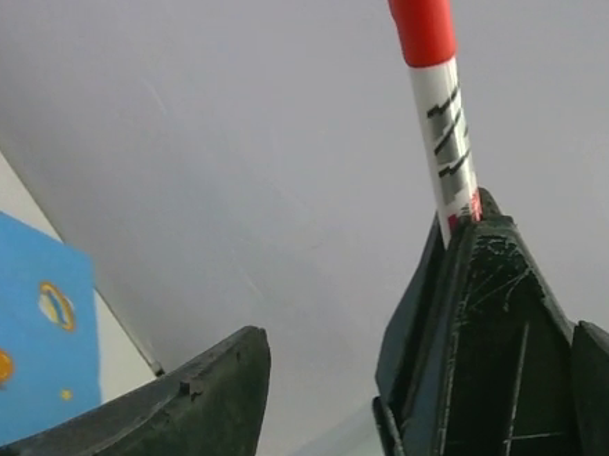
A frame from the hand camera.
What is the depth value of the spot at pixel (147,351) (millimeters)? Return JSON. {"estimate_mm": 827}
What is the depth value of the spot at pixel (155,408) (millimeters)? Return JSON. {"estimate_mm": 97}
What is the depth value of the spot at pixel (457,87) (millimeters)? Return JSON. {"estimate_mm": 121}
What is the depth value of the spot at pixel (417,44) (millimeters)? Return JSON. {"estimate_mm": 115}
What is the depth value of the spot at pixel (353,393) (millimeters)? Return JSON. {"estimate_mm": 773}
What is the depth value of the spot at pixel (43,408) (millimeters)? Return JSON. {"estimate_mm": 591}
